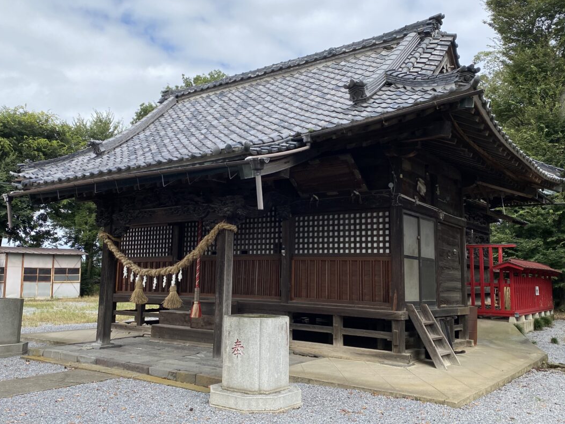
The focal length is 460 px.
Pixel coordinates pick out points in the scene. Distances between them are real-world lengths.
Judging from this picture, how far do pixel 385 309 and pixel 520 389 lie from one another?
6.80ft

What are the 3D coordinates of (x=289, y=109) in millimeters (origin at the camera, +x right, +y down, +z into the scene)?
(130, -1879, 8386)

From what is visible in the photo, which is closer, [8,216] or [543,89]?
[8,216]

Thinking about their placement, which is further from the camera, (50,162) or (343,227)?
(50,162)

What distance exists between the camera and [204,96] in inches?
486

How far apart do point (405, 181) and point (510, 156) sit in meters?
1.66

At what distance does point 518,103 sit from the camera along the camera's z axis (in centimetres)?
2161

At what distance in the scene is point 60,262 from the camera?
2772 cm

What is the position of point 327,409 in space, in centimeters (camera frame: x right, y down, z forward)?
(48, 211, 491)

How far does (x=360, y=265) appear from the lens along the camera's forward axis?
7596 millimetres

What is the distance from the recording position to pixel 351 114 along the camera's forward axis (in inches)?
253

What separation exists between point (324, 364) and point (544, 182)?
18.0 feet

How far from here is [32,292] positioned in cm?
2648

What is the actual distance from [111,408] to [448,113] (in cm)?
534

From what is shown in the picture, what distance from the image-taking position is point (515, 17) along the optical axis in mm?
21469

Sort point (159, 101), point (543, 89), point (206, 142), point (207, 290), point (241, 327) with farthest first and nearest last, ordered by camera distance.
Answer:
point (543, 89) → point (159, 101) → point (207, 290) → point (206, 142) → point (241, 327)

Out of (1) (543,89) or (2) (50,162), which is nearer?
(2) (50,162)

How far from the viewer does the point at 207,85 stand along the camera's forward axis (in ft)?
40.8

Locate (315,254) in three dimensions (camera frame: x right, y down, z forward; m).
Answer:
(0.56, 0.74, 7.99)

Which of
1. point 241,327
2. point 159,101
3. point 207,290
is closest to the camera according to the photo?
point 241,327

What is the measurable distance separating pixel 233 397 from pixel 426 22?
27.3ft

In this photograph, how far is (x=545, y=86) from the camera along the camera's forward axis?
2023 cm

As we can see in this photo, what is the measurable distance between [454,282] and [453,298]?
12.6 inches
